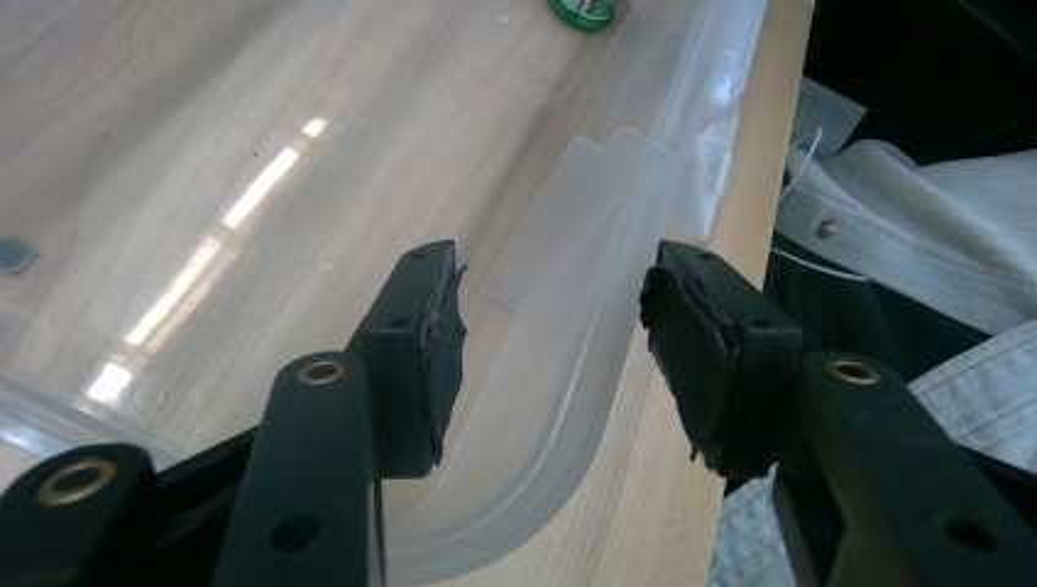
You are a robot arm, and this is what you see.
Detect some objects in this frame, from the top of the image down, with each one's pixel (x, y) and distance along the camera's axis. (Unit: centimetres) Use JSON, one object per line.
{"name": "green lid", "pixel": [580, 20], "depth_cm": 27.3}
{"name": "clear plastic tray", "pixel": [209, 196], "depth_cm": 18.5}

